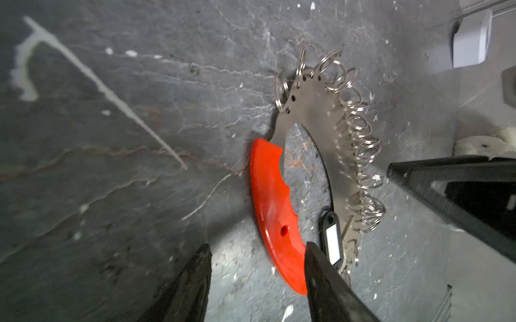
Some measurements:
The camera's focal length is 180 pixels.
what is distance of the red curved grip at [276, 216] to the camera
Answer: Approximately 11.8 centimeters.
